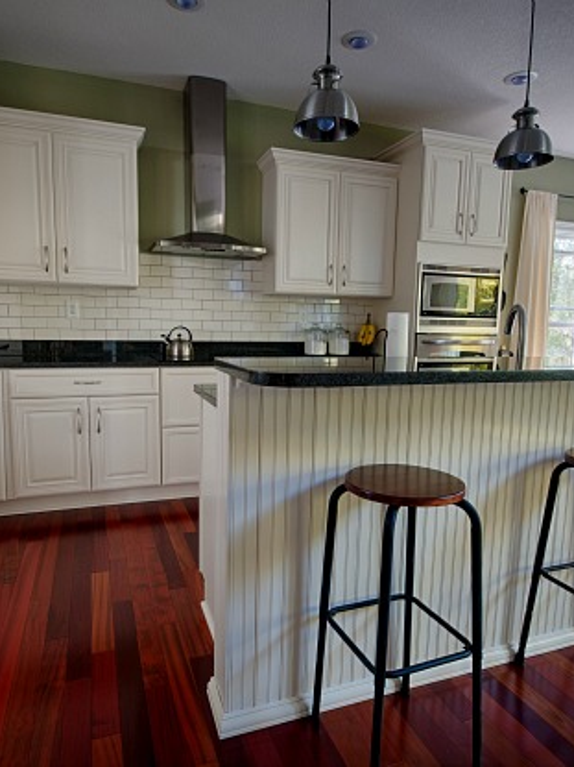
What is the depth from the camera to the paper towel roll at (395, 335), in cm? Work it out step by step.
Edge pixels: (397, 311), (397, 358)
True size parallel to the image plane ~ 18.7 cm
Size in pixels = 358 - 311 = 47 px
Focal length ~ 500 px
Distance from the camera = focal length * true size / size in pixels = 500 * 18.7 / 47 = 198.9 cm
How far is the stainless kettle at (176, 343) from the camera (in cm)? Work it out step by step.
Edge pixels: (177, 325), (177, 361)
True size parallel to the image plane ~ 26.0 cm
Size in pixels = 361 - 325 = 36 px
Distance from the camera = focal length * true size / size in pixels = 500 * 26.0 / 36 = 361.1 cm
